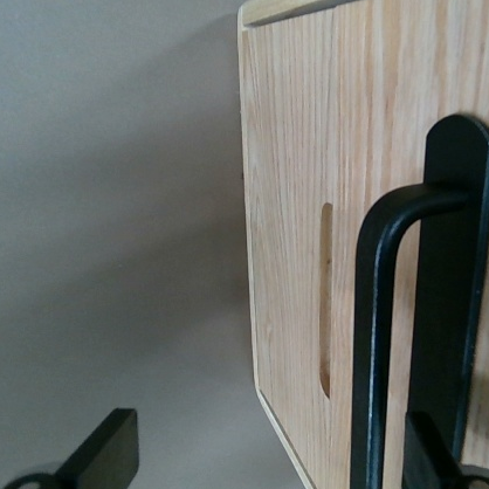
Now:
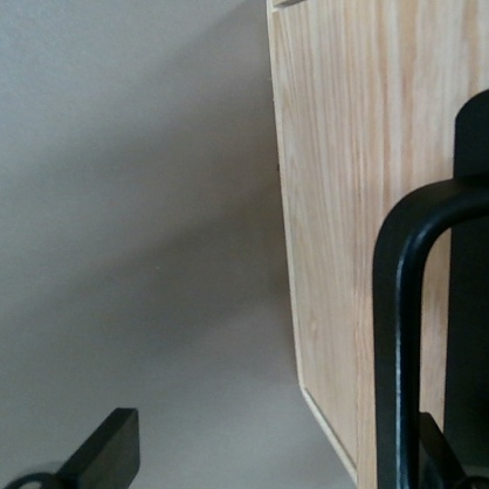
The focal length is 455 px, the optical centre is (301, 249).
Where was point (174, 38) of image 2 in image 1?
[148, 48]
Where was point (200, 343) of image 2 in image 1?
[158, 341]
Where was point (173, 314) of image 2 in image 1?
[133, 311]
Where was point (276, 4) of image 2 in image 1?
[246, 24]
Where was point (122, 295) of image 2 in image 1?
[83, 290]
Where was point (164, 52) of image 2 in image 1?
[137, 61]
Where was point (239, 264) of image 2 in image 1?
[200, 267]
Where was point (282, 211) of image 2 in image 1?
[244, 217]
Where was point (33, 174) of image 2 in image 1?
[1, 169]
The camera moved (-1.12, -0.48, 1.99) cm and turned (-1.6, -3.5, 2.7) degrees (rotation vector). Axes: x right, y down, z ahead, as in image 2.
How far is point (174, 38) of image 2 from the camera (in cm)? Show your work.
In image 1: (148, 48)
Lens distortion: small
With the camera's turn undone = (148, 48) rotated by (1.6, 3.5, -2.7) degrees = (167, 43)
Parallax in x = 167 - 174 = -7 px, too small to triangulate
Depth by eye ≈ 29.7 cm
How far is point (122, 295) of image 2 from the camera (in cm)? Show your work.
In image 1: (83, 290)
Lens distortion: small
With the camera's turn undone = (83, 290) rotated by (1.6, 3.5, -2.7) degrees = (118, 286)
Parallax in y = 286 - 295 = -9 px, too small to triangulate
Depth by eye ≈ 34.3 cm
